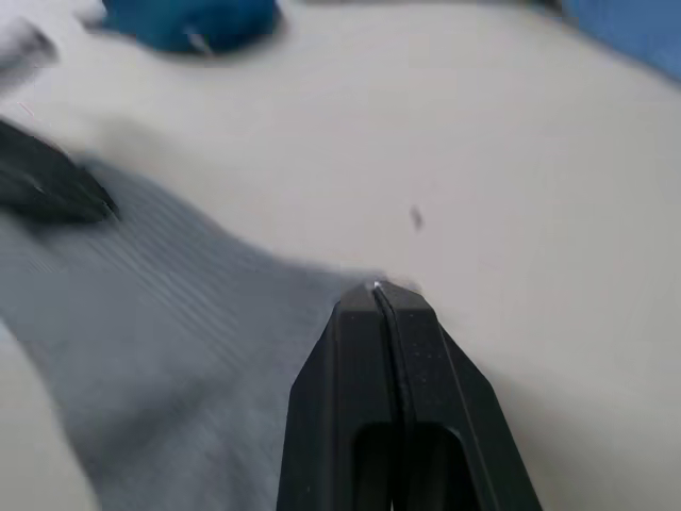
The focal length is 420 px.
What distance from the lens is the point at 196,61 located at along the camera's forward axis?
248mm

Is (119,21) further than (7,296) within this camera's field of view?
Yes

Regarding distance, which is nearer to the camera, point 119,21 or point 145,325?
point 145,325

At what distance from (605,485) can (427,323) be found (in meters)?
0.062

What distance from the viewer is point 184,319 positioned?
13.5 centimetres

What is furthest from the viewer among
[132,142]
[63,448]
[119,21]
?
[119,21]

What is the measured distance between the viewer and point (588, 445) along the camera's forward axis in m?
0.096

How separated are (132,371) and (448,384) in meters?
0.103

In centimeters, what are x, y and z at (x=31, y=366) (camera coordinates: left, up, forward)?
(10.4, -3.8, 13.8)

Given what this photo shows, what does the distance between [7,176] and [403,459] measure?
0.188m

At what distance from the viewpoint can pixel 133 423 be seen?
114mm

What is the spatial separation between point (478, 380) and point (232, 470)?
0.219 ft

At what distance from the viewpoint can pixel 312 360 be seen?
0.068 m

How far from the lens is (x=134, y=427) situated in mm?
113

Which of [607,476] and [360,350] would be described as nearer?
[360,350]

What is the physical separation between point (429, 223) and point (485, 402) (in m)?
0.088

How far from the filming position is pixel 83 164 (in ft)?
0.671

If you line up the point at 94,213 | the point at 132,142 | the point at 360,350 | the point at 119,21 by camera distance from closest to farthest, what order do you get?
the point at 360,350 → the point at 94,213 → the point at 132,142 → the point at 119,21

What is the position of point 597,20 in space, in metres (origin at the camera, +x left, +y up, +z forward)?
(-0.118, 0.107, 0.188)

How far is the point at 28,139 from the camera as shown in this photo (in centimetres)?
17.3

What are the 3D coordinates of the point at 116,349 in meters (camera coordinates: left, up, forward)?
(0.072, -0.031, 0.132)

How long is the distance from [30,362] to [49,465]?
0.038 m

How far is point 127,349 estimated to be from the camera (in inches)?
5.16
